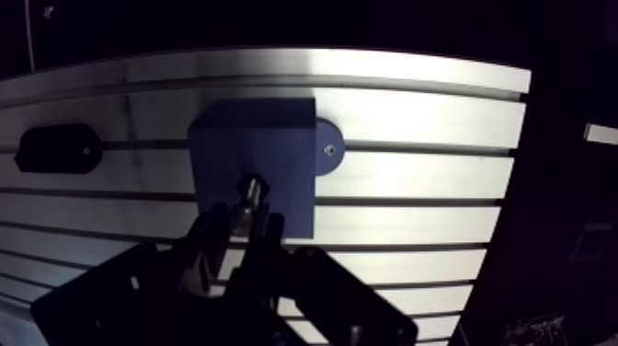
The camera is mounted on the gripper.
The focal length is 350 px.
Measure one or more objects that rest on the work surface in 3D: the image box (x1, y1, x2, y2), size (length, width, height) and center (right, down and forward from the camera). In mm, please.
1. black plastic part: [15, 124, 104, 174], [106, 42, 22], [-229, -24, 262] mm

